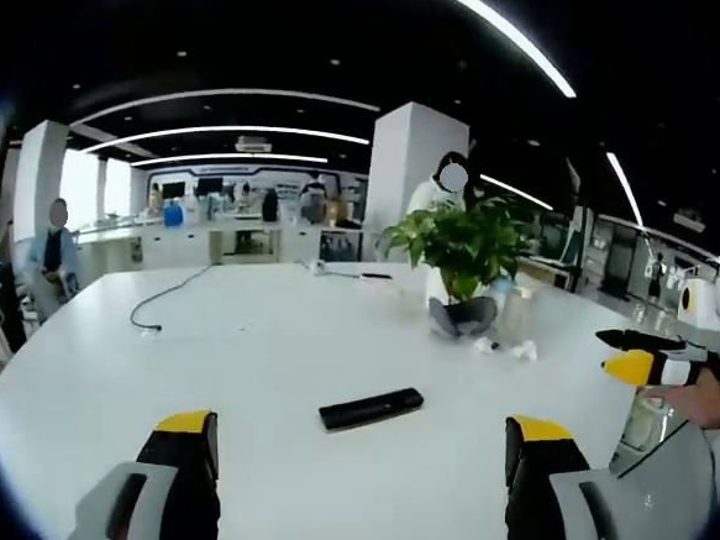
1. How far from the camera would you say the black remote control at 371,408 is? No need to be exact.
About 0.32 meters.
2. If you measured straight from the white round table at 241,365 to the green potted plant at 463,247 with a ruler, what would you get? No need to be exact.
About 0.52 meters.
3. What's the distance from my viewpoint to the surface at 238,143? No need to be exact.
About 3.71 meters.
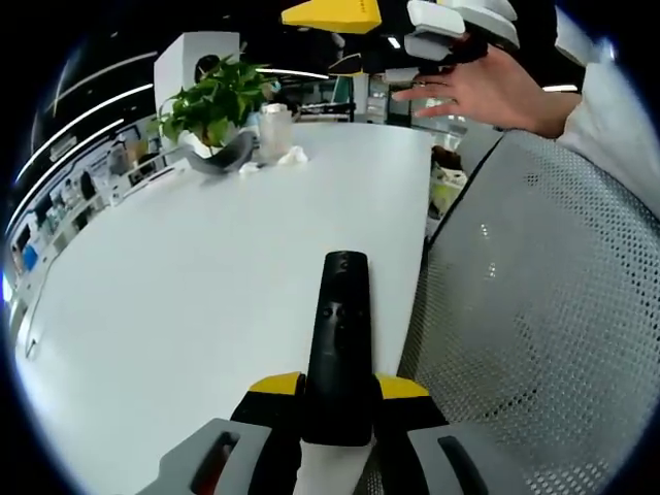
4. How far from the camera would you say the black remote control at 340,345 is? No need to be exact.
About 0.11 meters.
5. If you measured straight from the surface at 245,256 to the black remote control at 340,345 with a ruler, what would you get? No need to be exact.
About 0.15 meters.
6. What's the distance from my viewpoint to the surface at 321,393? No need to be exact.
About 0.10 meters.
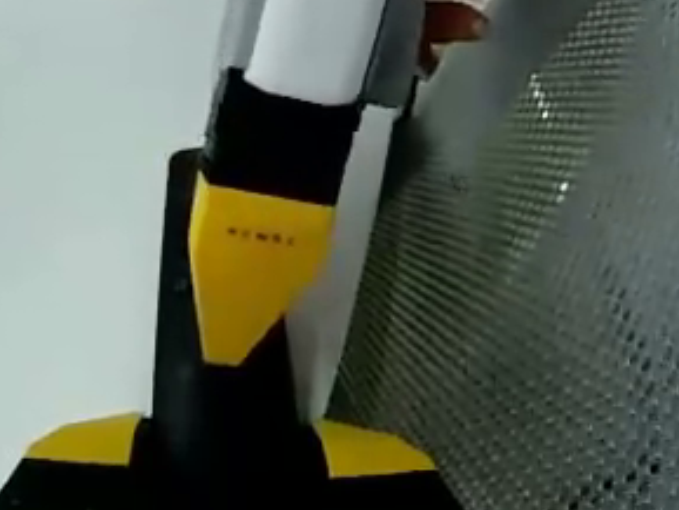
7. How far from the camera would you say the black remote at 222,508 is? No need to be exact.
About 0.10 meters.
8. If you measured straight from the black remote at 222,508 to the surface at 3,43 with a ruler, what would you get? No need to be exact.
About 0.31 meters.
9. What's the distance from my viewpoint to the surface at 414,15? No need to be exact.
About 0.10 meters.
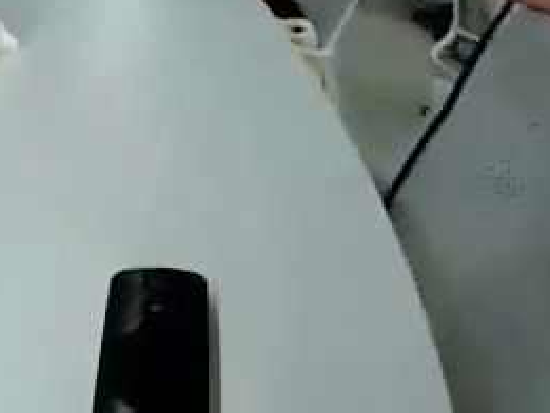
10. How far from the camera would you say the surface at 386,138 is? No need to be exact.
About 2.00 meters.
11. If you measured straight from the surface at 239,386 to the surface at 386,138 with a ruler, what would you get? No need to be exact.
About 1.96 meters.
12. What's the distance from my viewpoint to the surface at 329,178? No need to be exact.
About 0.26 meters.
